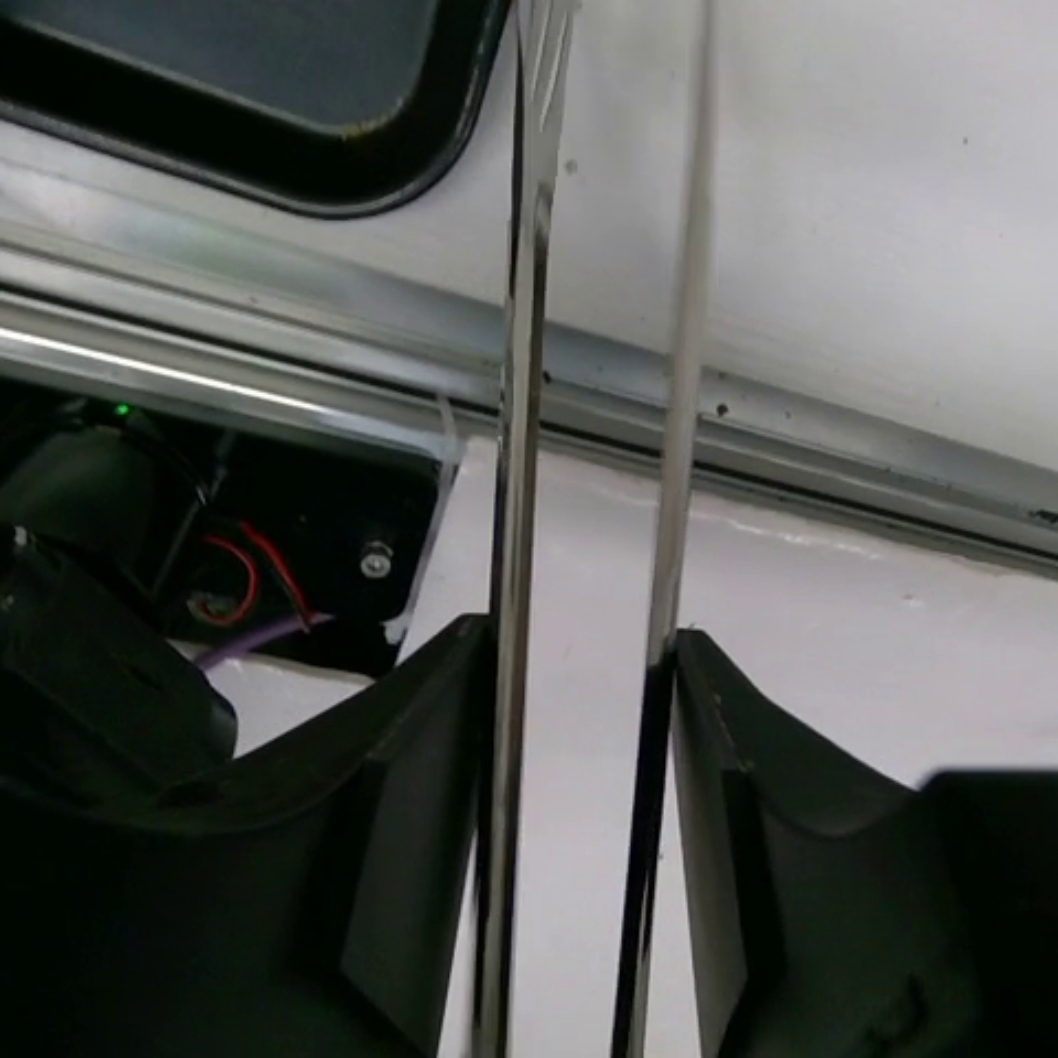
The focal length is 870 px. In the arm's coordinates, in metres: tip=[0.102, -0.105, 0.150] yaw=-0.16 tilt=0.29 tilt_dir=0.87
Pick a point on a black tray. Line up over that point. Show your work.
Black tray: at (327, 109)
Where the gripper would land: (525, 314)
Gap right in the image ~ -0.048 m
Gap up in the image ~ 0.059 m
Image right, in the arm's axes = (cos(yaw), sin(yaw)) = (cos(-0.16), sin(-0.16)) = (0.987, -0.159)
Image up, in the arm's axes = (-sin(yaw), cos(yaw)) = (0.159, 0.987)
Move = gap right * image right + gap up * image up = -0.048 * (0.987, -0.159) + 0.059 * (0.159, 0.987) = (-0.038, 0.066) m
Target = tip + move = (0.102, -0.105) + (-0.038, 0.066) = (0.064, -0.039) m
Distance to move = sqrt((-0.038)**2 + 0.066**2) = 0.076 m
Lined up already (within 0.02 m)? 0.076 >= 0.02, so no
